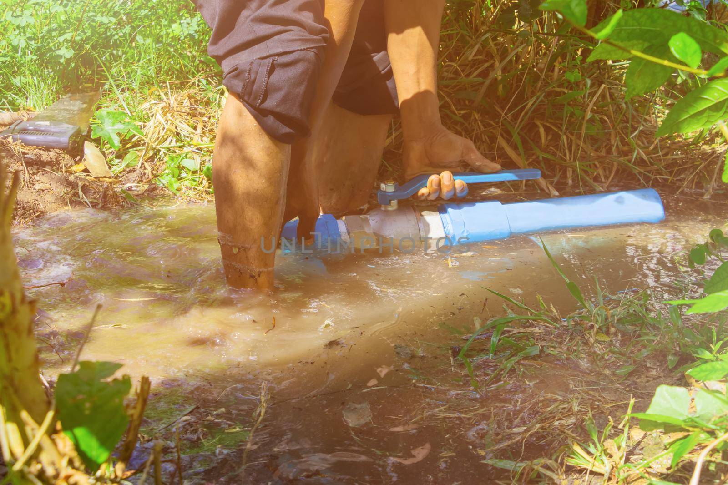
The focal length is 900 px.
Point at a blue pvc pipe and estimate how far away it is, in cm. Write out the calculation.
Pixel: (548, 214)
Endpoints: (443, 224), (662, 204)
Size in the image = √((662 − 443)² + (224 − 204)²) = 220 px
Real size ≈ 40.9 cm
Distance from the camera = focal length × real size ÷ size in the image = 900 × 40.9 ÷ 220 = 167.3 cm
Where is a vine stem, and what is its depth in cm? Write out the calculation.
Pixel: (643, 54)
Endpoints: (564, 17), (723, 76)
Size in the image = √((723 − 564)² + (76 − 17)²) = 170 px
Real size ≈ 16.7 cm
Distance from the camera = focal length × real size ÷ size in the image = 900 × 16.7 ÷ 170 = 88.4 cm
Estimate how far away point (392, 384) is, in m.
1.137
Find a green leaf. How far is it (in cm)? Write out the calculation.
Pixel: (93, 410)
Endpoints: (90, 362), (94, 471)
Size in the image = √((94 − 90)² + (471 − 362)²) = 109 px
Real size ≈ 9.9 cm
Distance from the camera = focal length × real size ÷ size in the image = 900 × 9.9 ÷ 109 = 81.7 cm
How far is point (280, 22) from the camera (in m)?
1.278
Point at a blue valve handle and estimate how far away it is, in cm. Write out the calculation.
Pixel: (464, 177)
Endpoints: (376, 194), (539, 171)
Size in the image = √((539 − 376)² + (194 − 171)²) = 165 px
Real size ≈ 30.0 cm
Distance from the camera = focal length × real size ÷ size in the image = 900 × 30.0 ÷ 165 = 163.6 cm
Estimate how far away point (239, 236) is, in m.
1.346
